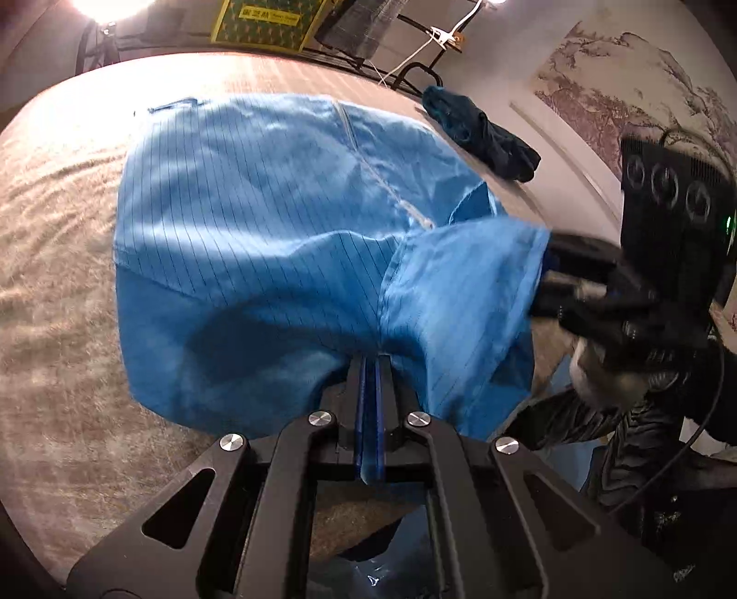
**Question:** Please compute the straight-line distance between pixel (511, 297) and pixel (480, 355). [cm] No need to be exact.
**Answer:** About 3 centimetres apart.

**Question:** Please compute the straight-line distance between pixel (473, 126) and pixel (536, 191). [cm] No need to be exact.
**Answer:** About 90 centimetres apart.

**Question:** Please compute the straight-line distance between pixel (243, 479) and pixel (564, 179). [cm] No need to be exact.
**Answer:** About 145 centimetres apart.

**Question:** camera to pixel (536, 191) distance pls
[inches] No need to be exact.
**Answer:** Its depth is about 45 inches.

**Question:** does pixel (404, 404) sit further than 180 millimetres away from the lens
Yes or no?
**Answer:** No

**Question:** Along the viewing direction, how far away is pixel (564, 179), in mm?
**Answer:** Close to 1003 millimetres.

